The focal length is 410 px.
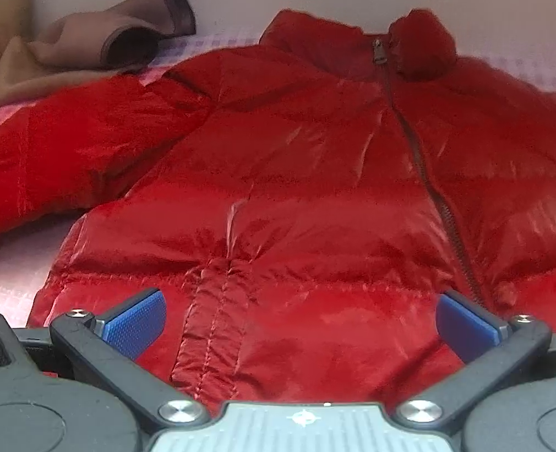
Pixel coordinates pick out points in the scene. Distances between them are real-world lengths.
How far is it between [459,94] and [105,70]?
43.3 cm

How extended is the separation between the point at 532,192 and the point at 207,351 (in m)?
0.252

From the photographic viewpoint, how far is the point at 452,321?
12.1cm

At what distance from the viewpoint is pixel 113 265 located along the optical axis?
0.778 feet

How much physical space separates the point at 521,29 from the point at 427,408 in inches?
23.91

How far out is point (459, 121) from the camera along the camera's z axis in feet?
1.165

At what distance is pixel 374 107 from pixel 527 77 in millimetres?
293

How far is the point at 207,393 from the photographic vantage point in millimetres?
166

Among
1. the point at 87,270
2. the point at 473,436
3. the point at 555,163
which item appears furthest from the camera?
the point at 555,163

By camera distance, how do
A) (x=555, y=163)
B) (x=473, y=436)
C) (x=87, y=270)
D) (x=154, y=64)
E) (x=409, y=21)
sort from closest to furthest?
(x=473, y=436) < (x=87, y=270) < (x=555, y=163) < (x=409, y=21) < (x=154, y=64)

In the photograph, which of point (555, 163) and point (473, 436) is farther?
point (555, 163)

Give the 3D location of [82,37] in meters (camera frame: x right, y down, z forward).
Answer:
(-0.281, -0.258, 0.489)

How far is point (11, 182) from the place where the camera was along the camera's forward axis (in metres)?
0.275

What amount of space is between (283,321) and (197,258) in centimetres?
7.0

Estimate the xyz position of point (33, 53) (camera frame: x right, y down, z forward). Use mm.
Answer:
(-418, -278, 558)

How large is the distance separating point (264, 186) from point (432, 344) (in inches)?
6.30

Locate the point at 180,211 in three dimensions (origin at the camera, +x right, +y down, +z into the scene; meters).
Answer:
(-0.064, -0.009, 0.265)

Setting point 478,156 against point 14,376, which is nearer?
point 14,376

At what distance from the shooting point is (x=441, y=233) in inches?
9.49

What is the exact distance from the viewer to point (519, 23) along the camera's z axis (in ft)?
1.523

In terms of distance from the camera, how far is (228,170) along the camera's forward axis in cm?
30.3

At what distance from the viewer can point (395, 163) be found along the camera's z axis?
311 millimetres

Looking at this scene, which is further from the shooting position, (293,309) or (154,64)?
(154,64)
